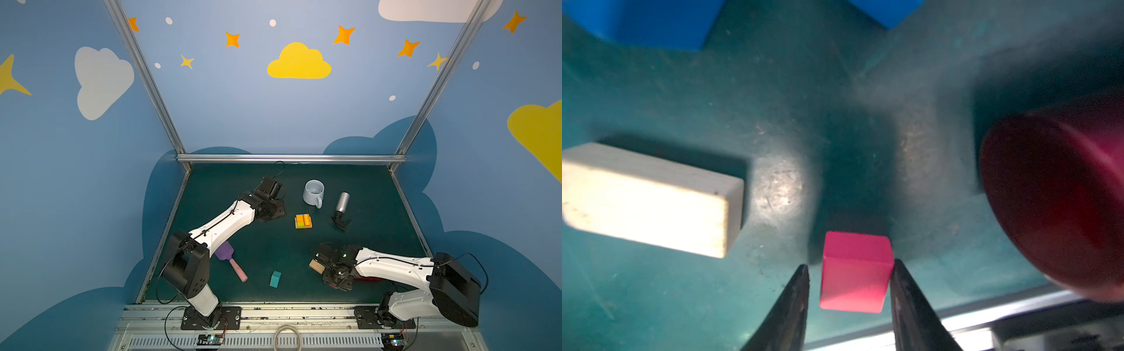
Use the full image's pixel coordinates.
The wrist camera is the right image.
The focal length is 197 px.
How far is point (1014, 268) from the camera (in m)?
0.104
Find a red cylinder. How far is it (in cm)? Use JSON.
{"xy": [1060, 198], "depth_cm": 4.7}
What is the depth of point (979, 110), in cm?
7.3
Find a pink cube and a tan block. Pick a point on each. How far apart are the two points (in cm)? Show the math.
Pink cube: at (855, 270), depth ≈ 8.5 cm
Tan block: at (650, 200), depth ≈ 7.1 cm
Offset across the image ≈ 8.1 cm
Depth offset = 8.5 - 7.1 = 1.4 cm
Distance = √(offset across the image² + depth offset²) = √(8.1² + 1.4²) = 8.2 cm
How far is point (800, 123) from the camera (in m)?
0.075
